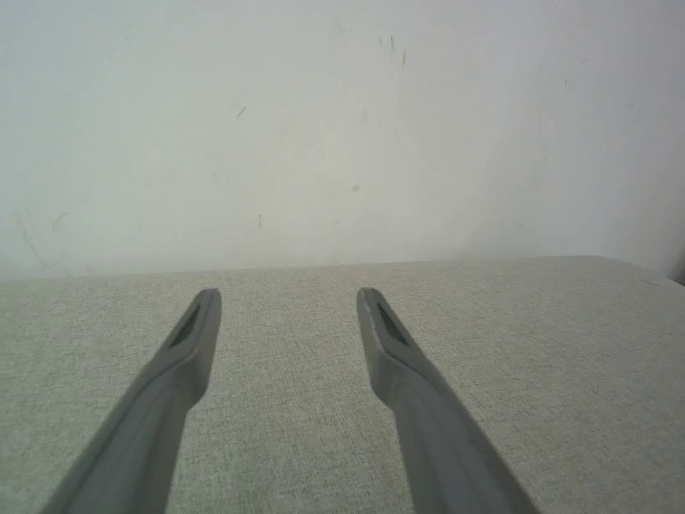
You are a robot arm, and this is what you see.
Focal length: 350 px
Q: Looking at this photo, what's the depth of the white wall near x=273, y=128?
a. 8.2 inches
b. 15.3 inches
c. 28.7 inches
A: b. 15.3 inches
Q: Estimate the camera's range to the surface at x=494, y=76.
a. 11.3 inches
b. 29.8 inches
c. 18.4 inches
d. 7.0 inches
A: c. 18.4 inches
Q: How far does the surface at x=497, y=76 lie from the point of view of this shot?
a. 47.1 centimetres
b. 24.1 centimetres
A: a. 47.1 centimetres
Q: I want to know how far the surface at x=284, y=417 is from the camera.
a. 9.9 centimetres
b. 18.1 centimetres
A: b. 18.1 centimetres
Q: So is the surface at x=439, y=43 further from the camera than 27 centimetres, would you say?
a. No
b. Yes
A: b. Yes
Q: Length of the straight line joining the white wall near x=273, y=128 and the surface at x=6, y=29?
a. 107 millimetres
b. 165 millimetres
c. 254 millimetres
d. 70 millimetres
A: c. 254 millimetres
